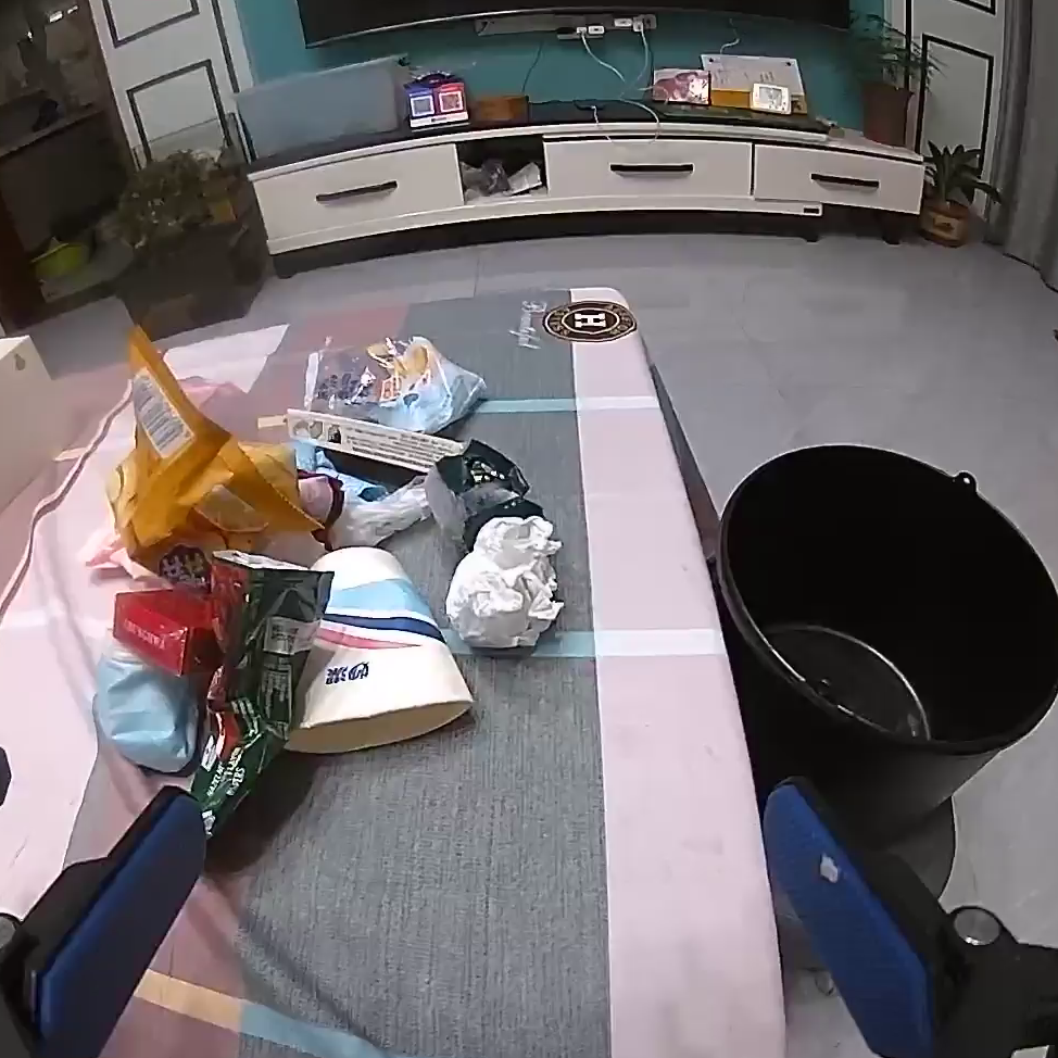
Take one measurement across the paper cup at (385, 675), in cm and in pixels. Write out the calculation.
Real size: about 8.4 cm
Edge pixels: (376, 745), (401, 568)
Apparent size = sqrt((401 - 376)^2 + (745 - 568)^2) = 179 px
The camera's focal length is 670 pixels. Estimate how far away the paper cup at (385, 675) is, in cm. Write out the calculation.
Depth = focal length * real size / apparent size = 670 * 8.4 / 179 = 31.4 cm
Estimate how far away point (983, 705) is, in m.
0.355
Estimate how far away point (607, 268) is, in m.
1.595
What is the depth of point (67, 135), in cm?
230.6
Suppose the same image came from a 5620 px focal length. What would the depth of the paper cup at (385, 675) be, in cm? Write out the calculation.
Depth = focal length * real size / apparent size = 5620 * 8.4 / 179 = 263.7 cm
